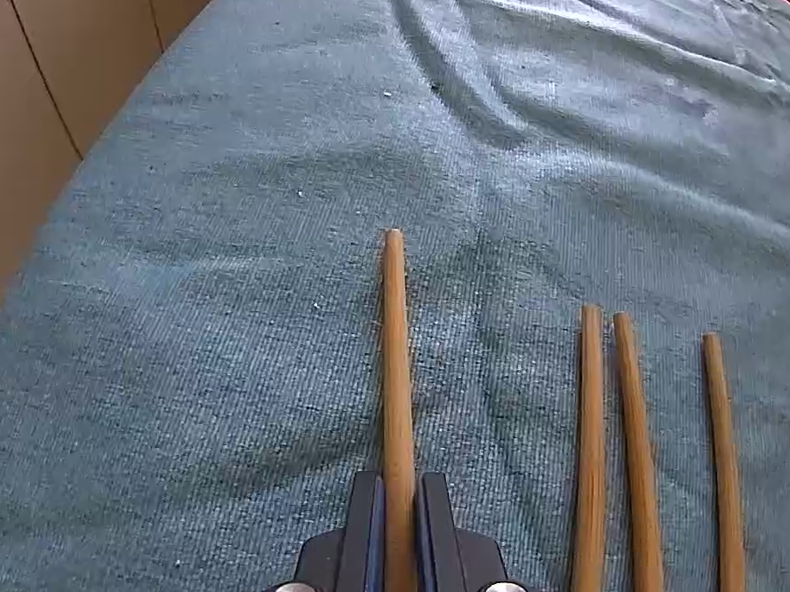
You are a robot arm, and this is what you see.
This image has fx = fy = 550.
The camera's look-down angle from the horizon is 59 deg.
